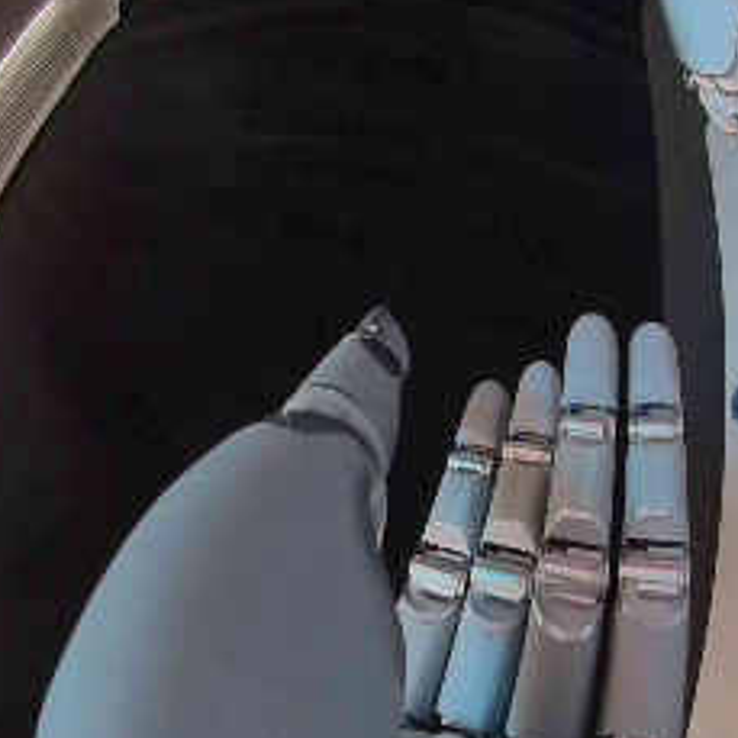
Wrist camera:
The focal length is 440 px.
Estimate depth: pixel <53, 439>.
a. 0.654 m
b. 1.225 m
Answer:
a. 0.654 m
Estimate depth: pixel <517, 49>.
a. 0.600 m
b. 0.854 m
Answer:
b. 0.854 m
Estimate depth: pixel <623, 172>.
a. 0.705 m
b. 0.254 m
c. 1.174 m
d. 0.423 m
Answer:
a. 0.705 m
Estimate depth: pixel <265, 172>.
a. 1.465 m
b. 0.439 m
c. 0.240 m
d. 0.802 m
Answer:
d. 0.802 m
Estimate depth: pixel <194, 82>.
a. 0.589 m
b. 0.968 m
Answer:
b. 0.968 m
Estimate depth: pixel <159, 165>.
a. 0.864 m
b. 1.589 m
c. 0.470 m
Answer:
a. 0.864 m
